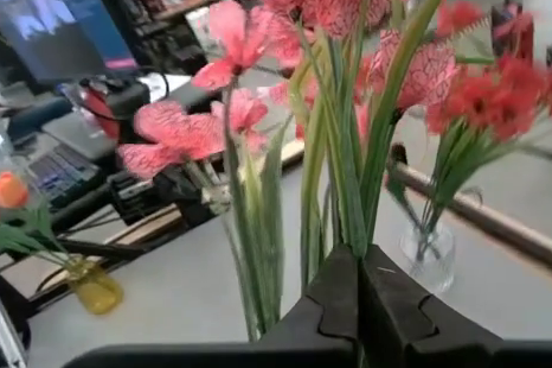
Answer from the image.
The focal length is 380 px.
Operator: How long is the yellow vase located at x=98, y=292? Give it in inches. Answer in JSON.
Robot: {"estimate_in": 4.4}
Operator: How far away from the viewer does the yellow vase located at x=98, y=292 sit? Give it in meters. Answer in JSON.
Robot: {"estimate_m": 0.696}
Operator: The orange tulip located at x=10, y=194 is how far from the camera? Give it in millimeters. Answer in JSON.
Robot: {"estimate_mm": 471}
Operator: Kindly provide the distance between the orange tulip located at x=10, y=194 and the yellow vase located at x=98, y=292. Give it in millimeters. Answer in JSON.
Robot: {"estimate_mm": 288}
